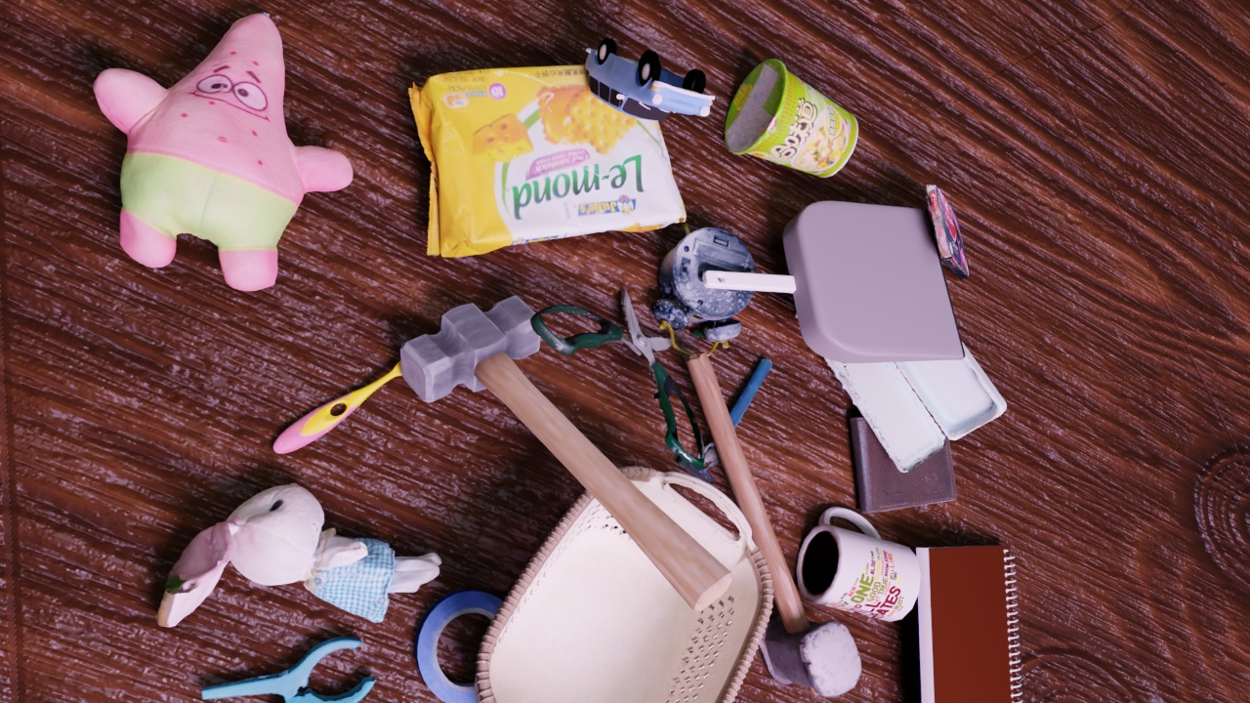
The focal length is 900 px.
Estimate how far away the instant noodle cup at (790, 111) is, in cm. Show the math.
Edges: (731, 100), (858, 135)
Physical size parallel to the image plane ≈ 13.3 cm
Apparent size = √((858 − 731)² + (135 − 100)²) = 132 px
Distance = focal length × physical size / apparent size = 900 × 13.3 / 132 = 90.7 cm
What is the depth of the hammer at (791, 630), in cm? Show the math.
Edges: (686, 361), (852, 687)
Physical size parallel to the image plane ≈ 33.6 cm
Apparent size = √((852 − 686)² + (687 − 361)²) = 366 px
Distance = focal length × physical size / apparent size = 900 × 33.6 / 366 = 82.6 cm
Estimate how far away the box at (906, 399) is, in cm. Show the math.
Edges: (827, 358), (899, 471)
Physical size parallel to the image plane ≈ 13.5 cm
Apparent size = √((899 − 827)² + (471 − 358)²) = 134 px
Distance = focal length × physical size / apparent size = 900 × 13.5 / 134 = 90.7 cm
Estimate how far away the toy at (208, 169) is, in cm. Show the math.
Edges: (188, 73), (270, 286)
Physical size parallel to the image plane ≈ 18.2 cm
Apparent size = √((270 − 188)² + (286 − 73)²) = 228 px
Distance = focal length × physical size / apparent size = 900 × 18.2 / 228 = 71.8 cm
